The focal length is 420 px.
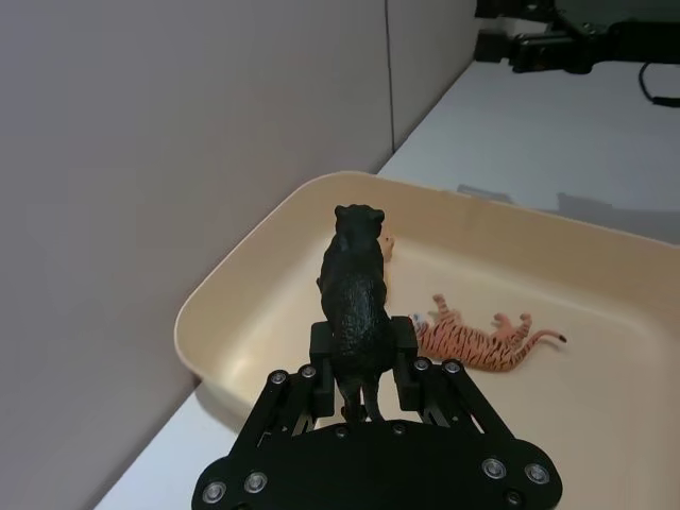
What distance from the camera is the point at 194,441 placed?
1.066ft

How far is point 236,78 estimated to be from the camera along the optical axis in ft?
0.952

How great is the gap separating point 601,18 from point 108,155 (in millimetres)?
305

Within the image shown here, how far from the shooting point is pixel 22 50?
0.178 meters

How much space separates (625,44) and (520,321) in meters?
0.222

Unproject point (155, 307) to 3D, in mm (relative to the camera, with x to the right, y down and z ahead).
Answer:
(-130, 41, 290)

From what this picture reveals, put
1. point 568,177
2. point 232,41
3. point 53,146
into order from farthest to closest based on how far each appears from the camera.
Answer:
point 568,177
point 232,41
point 53,146

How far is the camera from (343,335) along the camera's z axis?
0.153 m

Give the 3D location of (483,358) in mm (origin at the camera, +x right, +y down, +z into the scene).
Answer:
(112, 87, 330)

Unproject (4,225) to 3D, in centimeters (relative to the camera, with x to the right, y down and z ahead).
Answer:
(-15.6, -1.1, 19.1)

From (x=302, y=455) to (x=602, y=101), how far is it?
73.1 centimetres

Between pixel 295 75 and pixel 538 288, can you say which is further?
pixel 538 288

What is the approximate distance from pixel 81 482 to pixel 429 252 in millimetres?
340

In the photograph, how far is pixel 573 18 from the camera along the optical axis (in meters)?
0.266

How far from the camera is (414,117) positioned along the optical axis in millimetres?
627

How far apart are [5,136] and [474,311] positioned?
1.146 feet

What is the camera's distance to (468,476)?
0.341 ft

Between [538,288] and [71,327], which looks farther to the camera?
[538,288]

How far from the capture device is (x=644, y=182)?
1.626 ft

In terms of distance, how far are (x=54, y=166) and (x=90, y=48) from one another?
0.196ft

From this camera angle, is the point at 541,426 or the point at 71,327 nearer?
the point at 71,327

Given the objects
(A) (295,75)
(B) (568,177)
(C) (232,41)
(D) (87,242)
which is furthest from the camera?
(B) (568,177)

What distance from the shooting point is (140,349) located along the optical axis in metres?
0.291
